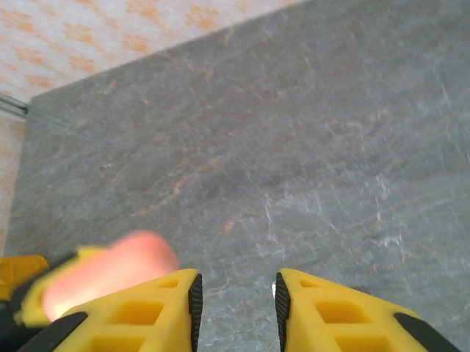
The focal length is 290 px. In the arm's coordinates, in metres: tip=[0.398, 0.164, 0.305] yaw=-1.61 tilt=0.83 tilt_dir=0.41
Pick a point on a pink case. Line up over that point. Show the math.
Pink case: pixel (141, 258)
Where the gripper would land: (340, 260)
Offset right in the image: about -0.058 m
Offset up in the image: about 0.007 m
Image right, in the arm's axes = (cos(yaw), sin(yaw)) = (cos(-1.61), sin(-1.61)) = (-0.039, -0.999)
Image up, in the arm's axes = (-sin(yaw), cos(yaw)) = (0.999, -0.039)
Move = offset right * image right + offset up * image up = -0.058 * (-0.039, -0.999) + 0.007 * (0.999, -0.039) = (0.009, 0.058) m
Target = tip + move = (0.398, 0.164) + (0.009, 0.058) = (0.407, 0.222) m
Length of the move = sqrt(0.009^2 + 0.058^2) = 0.059 m
Already lined up (within 0.02 m)? 0.059 >= 0.02, so no
